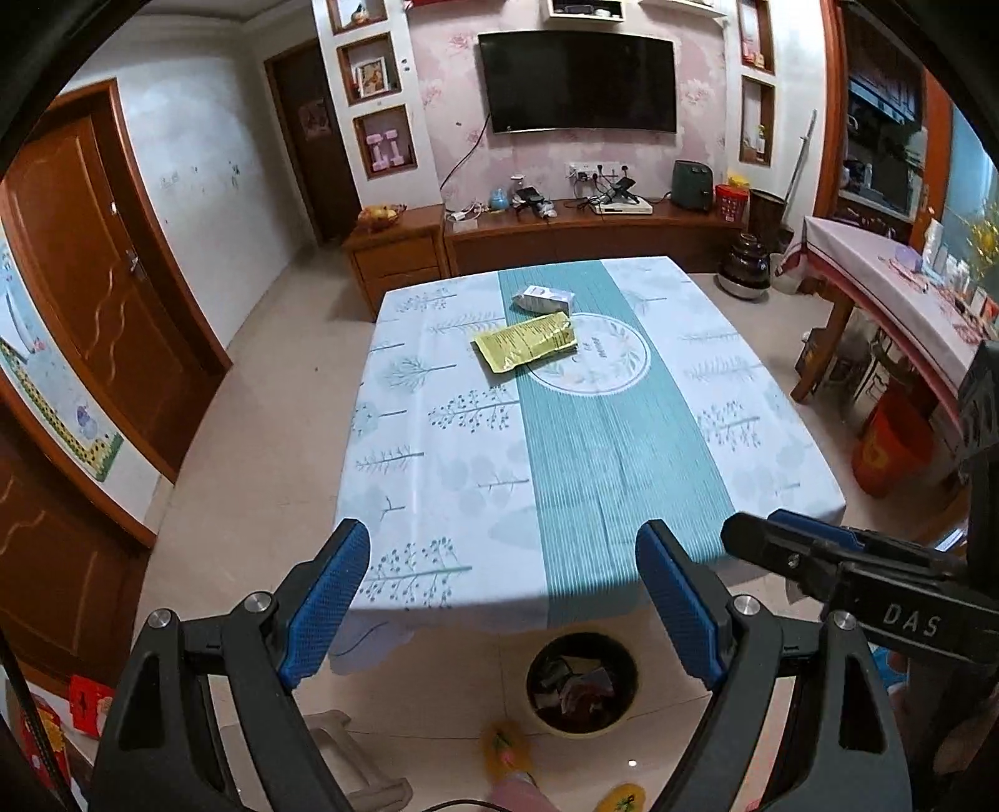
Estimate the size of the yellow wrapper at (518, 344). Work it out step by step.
True size ≈ 14.3 cm
Edge pixels: (482, 355), (572, 330)
Size in the image = √((572 - 482)² + (355 - 330)²) = 93 px
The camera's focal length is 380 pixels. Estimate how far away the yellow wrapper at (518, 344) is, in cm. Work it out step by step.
Depth = focal length × true size / size in the image = 380 × 14.3 / 93 = 58.4 cm
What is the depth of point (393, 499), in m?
0.441
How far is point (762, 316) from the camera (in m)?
1.647
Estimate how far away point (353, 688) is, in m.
0.811
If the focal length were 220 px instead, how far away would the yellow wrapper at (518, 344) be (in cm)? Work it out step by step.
Depth = focal length × true size / size in the image = 220 × 14.3 / 93 = 33.8 cm
